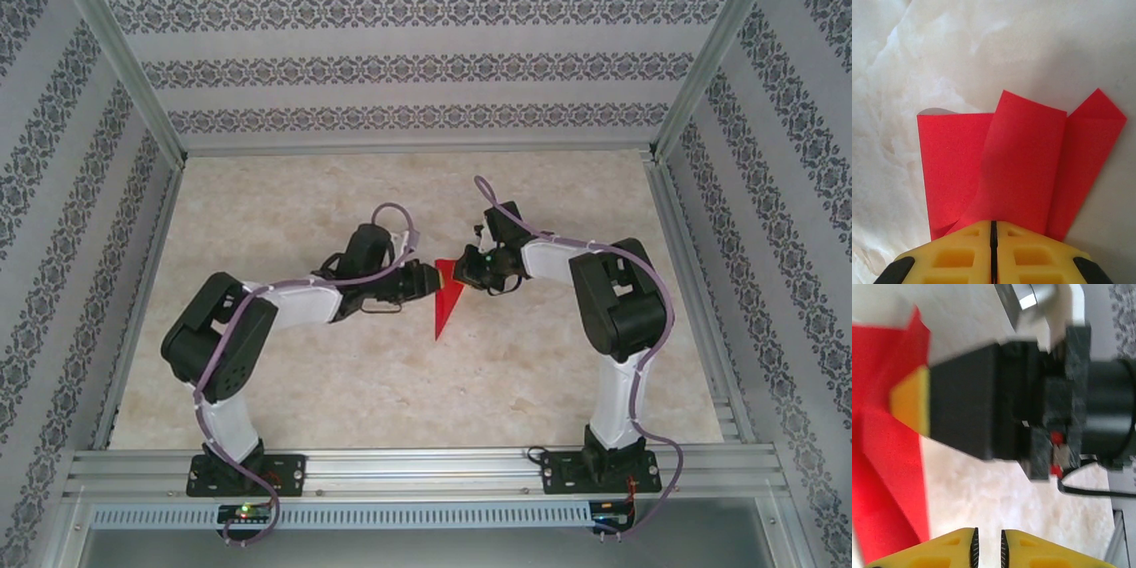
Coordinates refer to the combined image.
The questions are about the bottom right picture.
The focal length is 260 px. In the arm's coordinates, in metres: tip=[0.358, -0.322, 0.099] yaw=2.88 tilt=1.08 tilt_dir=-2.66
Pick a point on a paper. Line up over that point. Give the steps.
Paper: at (860, 424)
Spot straight below the gripper: (868, 524)
Offset right in the image: about -0.010 m
Offset up in the image: about 0.054 m
Image right, in the arm's axes = (cos(yaw), sin(yaw)) = (cos(2.88), sin(2.88)) = (-0.966, 0.259)
Image up, in the arm's axes = (-sin(yaw), cos(yaw)) = (-0.259, -0.966)
Move = offset right * image right + offset up * image up = -0.010 * (-0.966, 0.259) + 0.054 * (-0.259, -0.966) = (-0.004, -0.055) m
New position = tip + move = (0.358, -0.322) + (-0.004, -0.055) = (0.354, -0.377) m
Distance to move = sqrt((-0.004)^2 + (-0.055)^2) = 0.055 m
Lined up already (within 0.02 m)? 0.055 >= 0.02, so no
